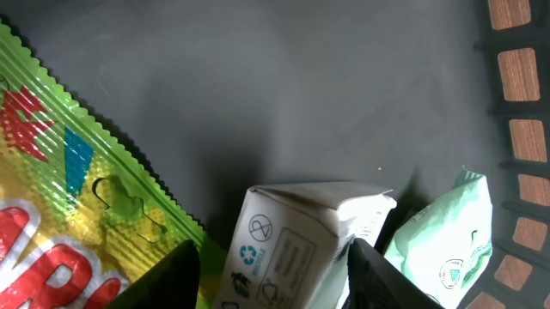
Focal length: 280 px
<question>Of pixel <162, 286> and pixel <499, 288>, which lies nearer to the camera?</question>
<answer>pixel <162, 286></answer>
<question>Guess how far pixel <434, 181> is from the lens. (Unit: millimeters) Number only.</question>
<answer>149</answer>
<question>Depth to pixel <27, 87>, please. (Unit: millimeters) Number only.</question>
<answer>77</answer>
<question>How much distance separates the camera from pixel <440, 87> in millimeters? Number only.</question>
<answer>135</answer>
<question>Camera distance of pixel <131, 161> in millimeters? Number only.</question>
<answer>93</answer>
<question>How far away does pixel <29, 165> sit from the point where this was shot in millimeters? Number only.</question>
<answer>76</answer>
